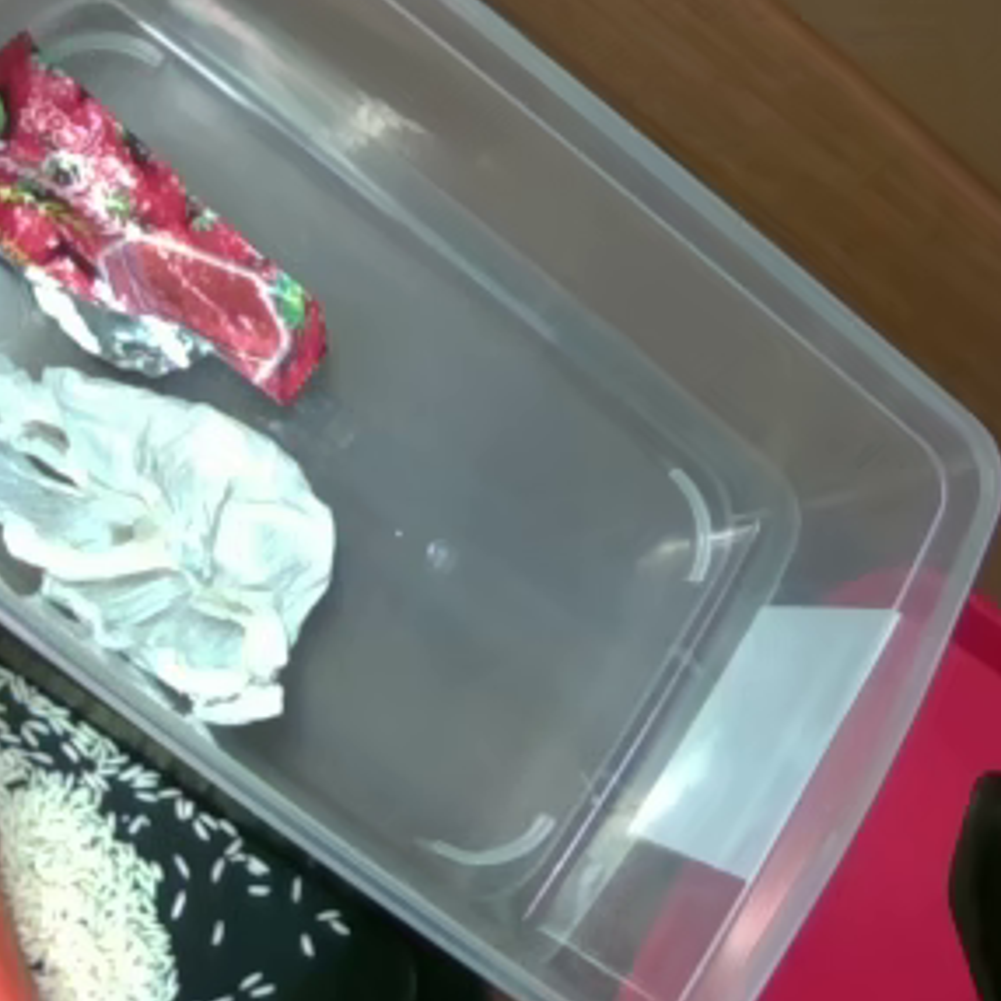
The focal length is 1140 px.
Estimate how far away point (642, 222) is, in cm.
31.3
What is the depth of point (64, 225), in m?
0.340
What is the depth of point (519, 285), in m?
0.380
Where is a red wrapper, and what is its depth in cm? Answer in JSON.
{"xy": [26, 152], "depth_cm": 34.5}
